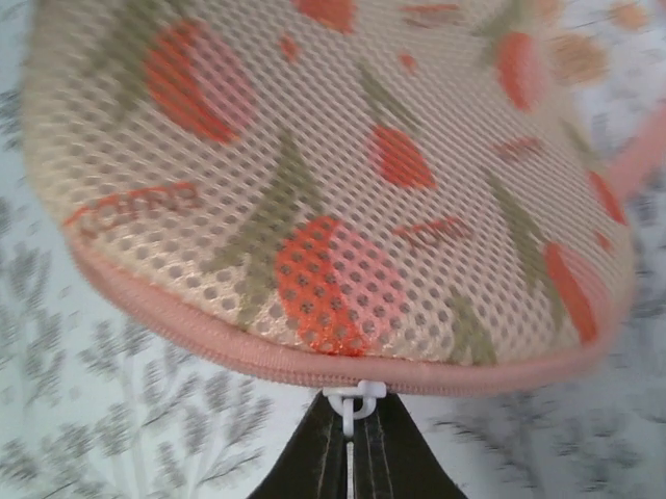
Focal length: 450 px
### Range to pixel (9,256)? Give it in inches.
8 inches.

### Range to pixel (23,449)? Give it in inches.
7 inches.

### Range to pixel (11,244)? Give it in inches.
8 inches.

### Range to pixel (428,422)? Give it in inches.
7 inches.

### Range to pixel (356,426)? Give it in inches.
3 inches.

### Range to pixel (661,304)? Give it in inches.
7 inches.

